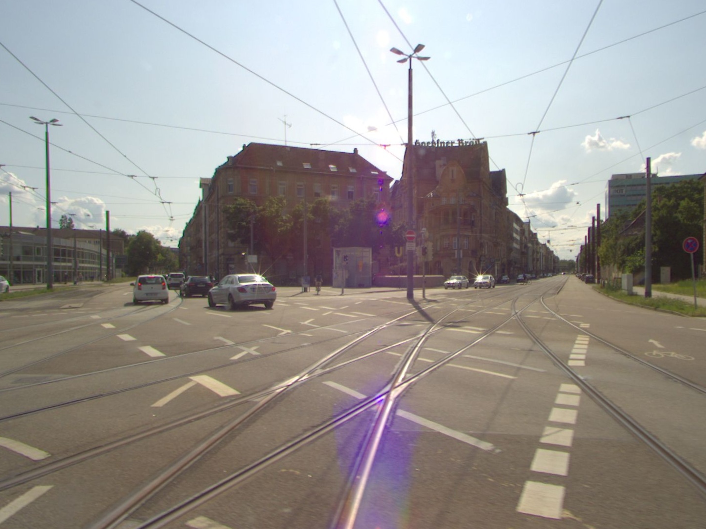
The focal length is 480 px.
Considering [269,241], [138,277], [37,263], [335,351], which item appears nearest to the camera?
[335,351]

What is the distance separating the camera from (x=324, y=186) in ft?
234

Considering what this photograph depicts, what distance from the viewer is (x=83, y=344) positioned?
10372mm

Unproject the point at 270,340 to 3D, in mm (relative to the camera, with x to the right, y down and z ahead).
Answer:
(-1825, 1631, 10822)

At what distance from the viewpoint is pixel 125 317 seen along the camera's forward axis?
55.2 feet

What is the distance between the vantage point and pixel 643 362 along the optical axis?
7.80 m

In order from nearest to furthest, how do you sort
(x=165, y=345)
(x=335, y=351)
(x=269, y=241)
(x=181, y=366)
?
1. (x=181, y=366)
2. (x=335, y=351)
3. (x=165, y=345)
4. (x=269, y=241)

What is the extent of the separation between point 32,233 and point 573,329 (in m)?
80.7

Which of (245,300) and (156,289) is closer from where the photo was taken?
(245,300)

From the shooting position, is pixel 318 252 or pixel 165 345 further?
pixel 318 252

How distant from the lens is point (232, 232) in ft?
196

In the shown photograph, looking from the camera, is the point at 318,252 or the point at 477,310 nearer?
the point at 477,310

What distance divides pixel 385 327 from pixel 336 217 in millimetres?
54975

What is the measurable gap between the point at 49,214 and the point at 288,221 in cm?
2678

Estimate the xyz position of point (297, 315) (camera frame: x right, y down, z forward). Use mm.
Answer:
(-1902, 1706, 16741)

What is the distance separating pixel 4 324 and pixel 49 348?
269 inches

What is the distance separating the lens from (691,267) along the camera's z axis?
5617 centimetres

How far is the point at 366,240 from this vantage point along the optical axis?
6659cm

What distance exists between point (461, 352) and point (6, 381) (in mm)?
7156

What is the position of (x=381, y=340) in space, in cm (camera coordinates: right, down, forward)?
(64, 164, 1073)

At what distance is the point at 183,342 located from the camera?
1055 cm

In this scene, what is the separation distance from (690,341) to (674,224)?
2184 inches

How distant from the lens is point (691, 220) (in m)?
55.5
